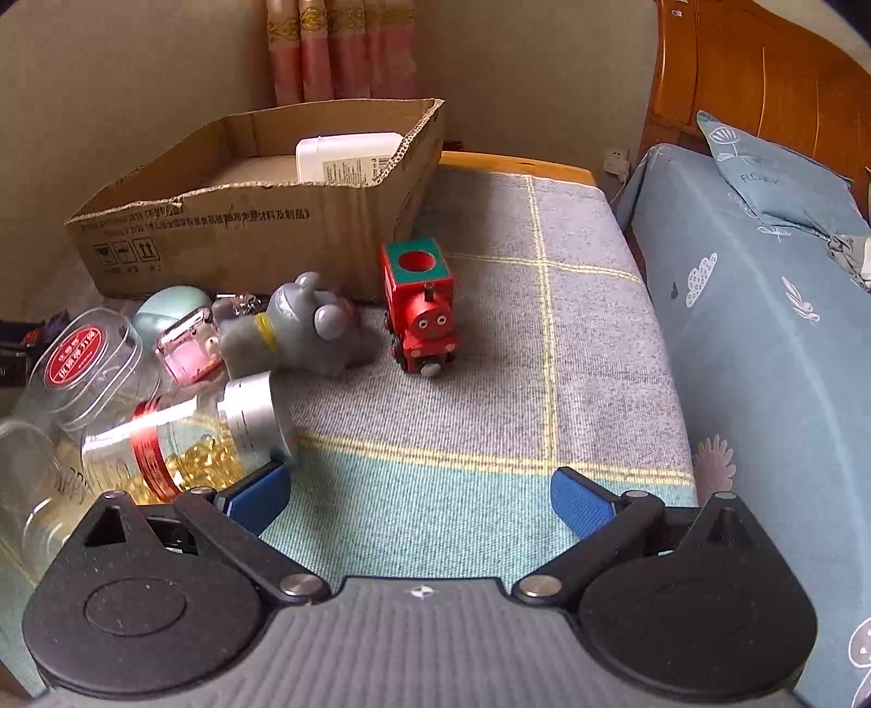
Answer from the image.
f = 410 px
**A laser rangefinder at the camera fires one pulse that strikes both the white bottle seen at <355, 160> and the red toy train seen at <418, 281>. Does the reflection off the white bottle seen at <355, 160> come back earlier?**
no

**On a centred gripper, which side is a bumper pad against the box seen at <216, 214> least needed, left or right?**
right

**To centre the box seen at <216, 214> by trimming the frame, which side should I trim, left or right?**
right

